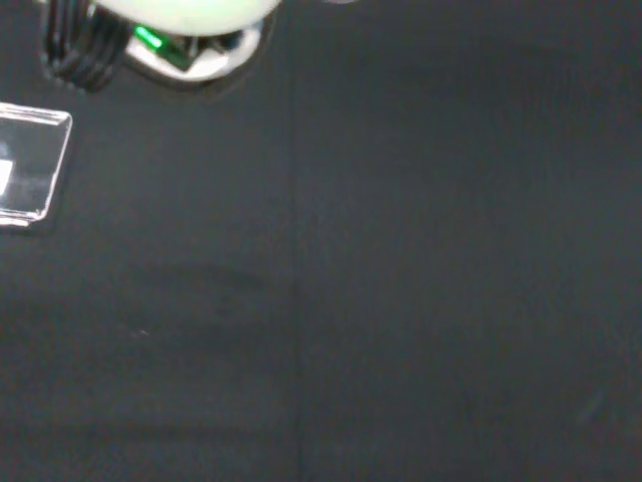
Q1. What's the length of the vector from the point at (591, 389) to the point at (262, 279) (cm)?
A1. It comes to 24.4 centimetres.

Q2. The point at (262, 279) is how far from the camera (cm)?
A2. Close to 42.7 centimetres.

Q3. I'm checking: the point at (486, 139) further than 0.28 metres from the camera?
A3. yes

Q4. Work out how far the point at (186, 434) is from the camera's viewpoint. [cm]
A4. That's 36.1 centimetres.

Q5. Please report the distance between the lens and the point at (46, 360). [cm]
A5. Approximately 36.9 centimetres.

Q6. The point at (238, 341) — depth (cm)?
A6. I'd estimate 39.8 centimetres.

